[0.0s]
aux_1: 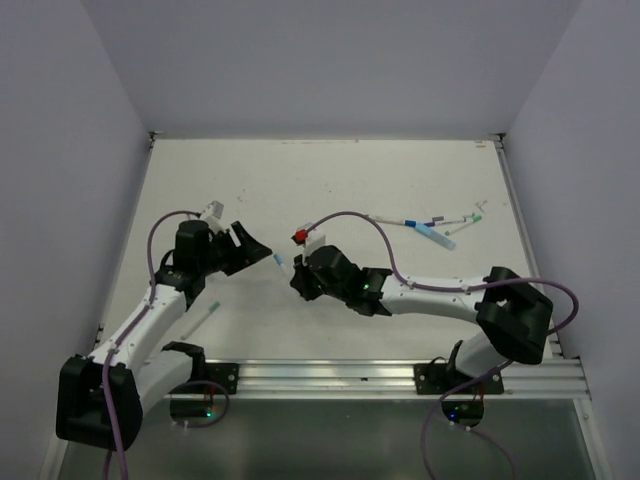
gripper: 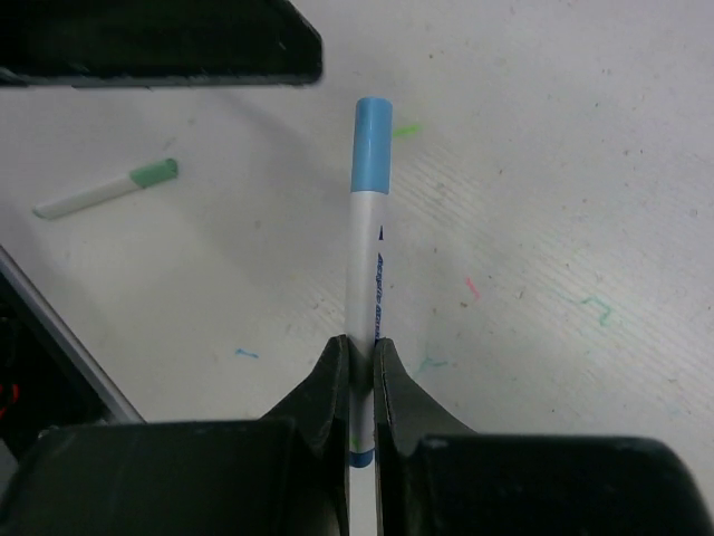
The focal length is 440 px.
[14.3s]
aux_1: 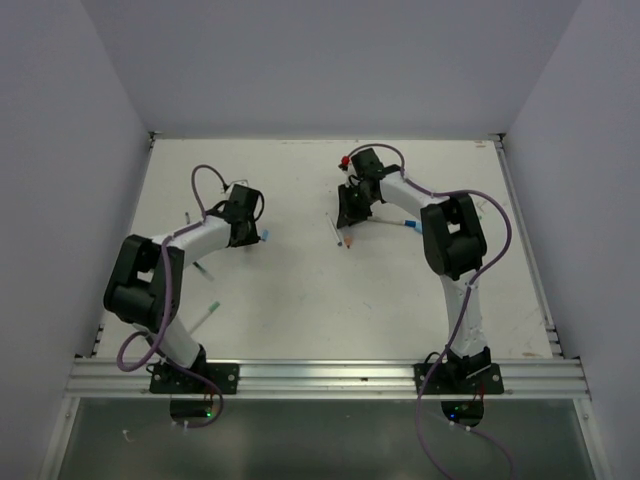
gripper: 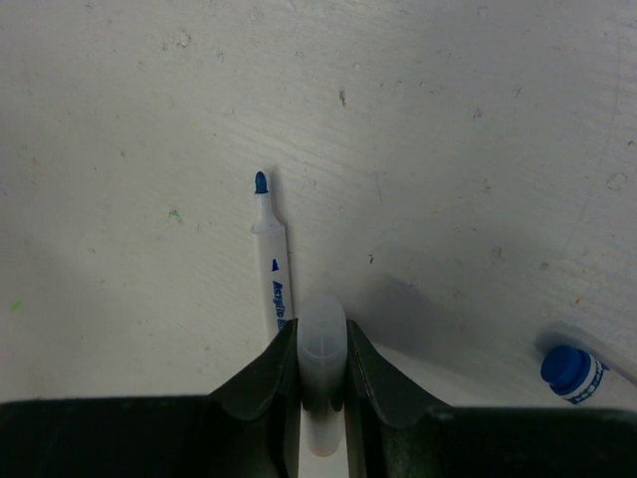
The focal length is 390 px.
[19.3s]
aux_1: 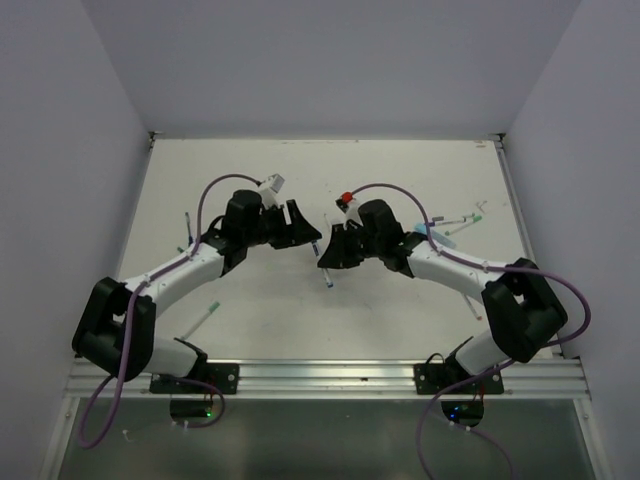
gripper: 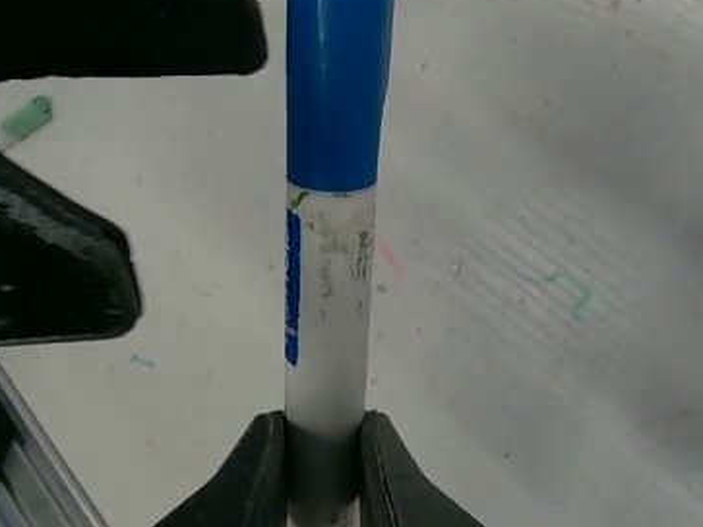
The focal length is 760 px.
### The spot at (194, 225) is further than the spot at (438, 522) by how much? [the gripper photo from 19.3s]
Relative to the camera, the spot at (194, 225) is deeper than the spot at (438, 522) by 21.8 centimeters.

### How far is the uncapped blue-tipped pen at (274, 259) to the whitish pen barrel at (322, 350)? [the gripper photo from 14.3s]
As the crow flies, the uncapped blue-tipped pen at (274, 259) to the whitish pen barrel at (322, 350) is 5.1 centimeters.

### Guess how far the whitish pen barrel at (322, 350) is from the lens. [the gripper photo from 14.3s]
The distance between the lens and the whitish pen barrel at (322, 350) is 10.4 centimeters.

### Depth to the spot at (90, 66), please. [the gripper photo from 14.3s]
The distance from the camera to the spot at (90, 66) is 14.9 centimeters.

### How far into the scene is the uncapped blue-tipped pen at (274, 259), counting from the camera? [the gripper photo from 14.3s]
The uncapped blue-tipped pen at (274, 259) sits 14.6 centimeters from the camera.

